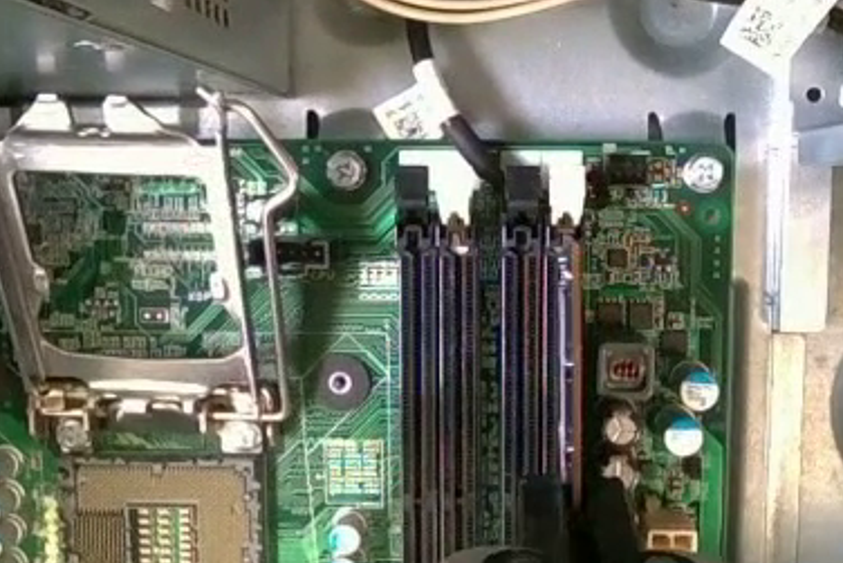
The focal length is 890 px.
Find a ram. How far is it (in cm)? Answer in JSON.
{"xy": [568, 386], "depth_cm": 16.0}
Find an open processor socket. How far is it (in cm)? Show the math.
Location: (153, 543)
Opposite edges: (70, 555), (261, 552)
Span in pixels = √((261 − 70)² + (555 − 552)²) = 191 px
Actual span ≈ 4.0 cm
Depth = focal length × actual span ÷ span in pixels = 890 × 4.0 ÷ 191 = 18.6 cm
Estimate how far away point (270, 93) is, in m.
0.174
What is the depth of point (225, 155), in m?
0.151
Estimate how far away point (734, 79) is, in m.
0.188
